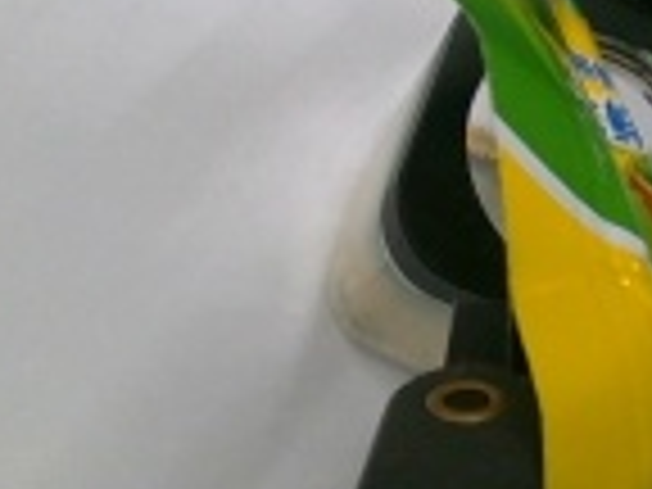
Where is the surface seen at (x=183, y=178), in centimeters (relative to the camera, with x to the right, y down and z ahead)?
(-3.4, -1.7, 26.2)

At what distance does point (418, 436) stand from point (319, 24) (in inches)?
8.69

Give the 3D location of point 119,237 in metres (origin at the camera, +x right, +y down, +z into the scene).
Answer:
(-0.048, -0.002, 0.256)

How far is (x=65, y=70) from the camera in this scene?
0.265 meters

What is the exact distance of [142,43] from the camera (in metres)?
0.270

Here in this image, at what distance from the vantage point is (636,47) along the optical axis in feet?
0.654

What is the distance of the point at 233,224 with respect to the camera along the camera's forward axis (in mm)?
262

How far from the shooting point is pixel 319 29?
0.279 metres

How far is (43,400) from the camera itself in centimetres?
24.4

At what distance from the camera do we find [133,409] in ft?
0.809

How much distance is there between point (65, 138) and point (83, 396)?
6.4 centimetres

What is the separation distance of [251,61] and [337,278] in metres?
0.063

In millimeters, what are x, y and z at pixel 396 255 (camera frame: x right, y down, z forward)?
(14, 2, 192)

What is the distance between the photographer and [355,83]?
0.277 m

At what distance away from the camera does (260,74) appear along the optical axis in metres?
0.273
